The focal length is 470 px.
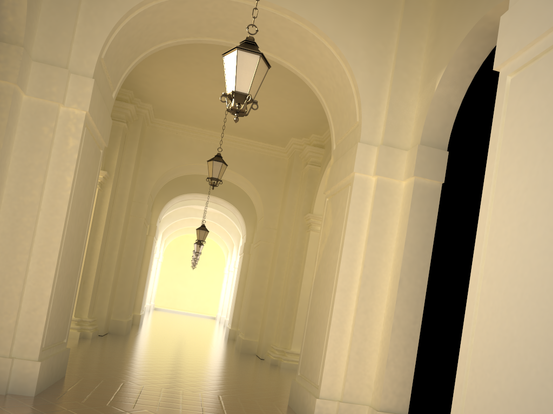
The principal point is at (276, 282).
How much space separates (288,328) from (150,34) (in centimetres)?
830

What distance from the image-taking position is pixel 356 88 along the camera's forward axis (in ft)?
22.0

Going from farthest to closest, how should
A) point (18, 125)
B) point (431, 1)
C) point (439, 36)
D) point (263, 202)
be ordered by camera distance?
point (263, 202), point (431, 1), point (439, 36), point (18, 125)

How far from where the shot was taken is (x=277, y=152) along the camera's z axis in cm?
1499

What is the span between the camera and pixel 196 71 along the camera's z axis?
10.9 meters

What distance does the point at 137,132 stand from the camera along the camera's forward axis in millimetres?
13339

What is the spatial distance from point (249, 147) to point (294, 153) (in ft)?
5.12

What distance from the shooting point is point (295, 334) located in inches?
508

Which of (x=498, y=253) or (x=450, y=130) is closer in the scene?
(x=498, y=253)

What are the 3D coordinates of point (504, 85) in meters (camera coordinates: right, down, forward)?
(1.67, -1.44, 3.45)

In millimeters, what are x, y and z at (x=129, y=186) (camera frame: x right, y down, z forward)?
(-4113, -2700, 13265)

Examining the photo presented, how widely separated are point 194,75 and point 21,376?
8.13 metres

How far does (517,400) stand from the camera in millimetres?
2778

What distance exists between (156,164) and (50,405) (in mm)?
10313

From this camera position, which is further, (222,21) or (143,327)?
(143,327)

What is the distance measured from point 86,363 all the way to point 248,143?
8942mm

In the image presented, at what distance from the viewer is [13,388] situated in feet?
18.6

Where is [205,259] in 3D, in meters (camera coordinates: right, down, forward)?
(-6.16, -2.02, 41.02)

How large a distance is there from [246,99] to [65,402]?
4.06m

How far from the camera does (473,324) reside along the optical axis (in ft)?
11.0

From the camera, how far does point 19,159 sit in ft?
18.7

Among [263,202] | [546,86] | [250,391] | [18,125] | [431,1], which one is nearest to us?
[546,86]

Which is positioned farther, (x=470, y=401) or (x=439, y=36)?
(x=439, y=36)
